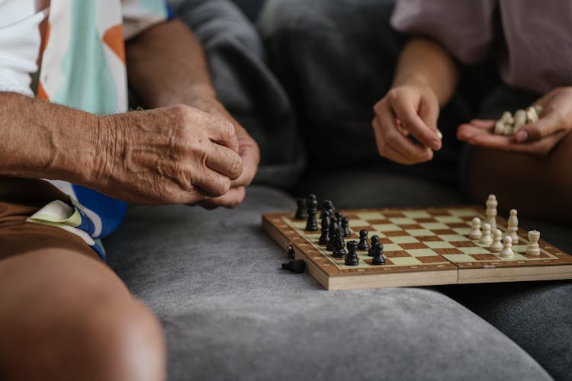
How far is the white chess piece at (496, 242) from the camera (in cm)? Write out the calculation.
Opposite edges: (499, 229), (494, 251)
True size ≈ 2.6 cm
Size in pixels = √((499 − 494)² + (251 − 229)²) = 23 px
Focal length ≈ 1390 px
Distance = focal length × true size ÷ size in pixels = 1390 × 2.6 ÷ 23 = 157.1 cm
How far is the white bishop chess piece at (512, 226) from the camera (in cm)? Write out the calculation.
Opposite edges: (512, 208), (512, 244)
True size ≈ 4.2 cm
Size in pixels = 244 − 208 = 36 px
Distance = focal length × true size ÷ size in pixels = 1390 × 4.2 ÷ 36 = 162.2 cm
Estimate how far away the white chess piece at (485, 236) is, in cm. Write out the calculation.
Opposite edges: (489, 223), (484, 246)
True size ≈ 2.7 cm
Size in pixels = √((489 − 484)² + (246 − 223)²) = 24 px
Distance = focal length × true size ÷ size in pixels = 1390 × 2.7 ÷ 24 = 156.4 cm
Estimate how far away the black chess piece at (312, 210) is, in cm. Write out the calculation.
Opposite edges: (311, 194), (311, 231)
True size ≈ 4.5 cm
Size in pixels = 231 − 194 = 37 px
Distance = focal length × true size ÷ size in pixels = 1390 × 4.5 ÷ 37 = 169.1 cm
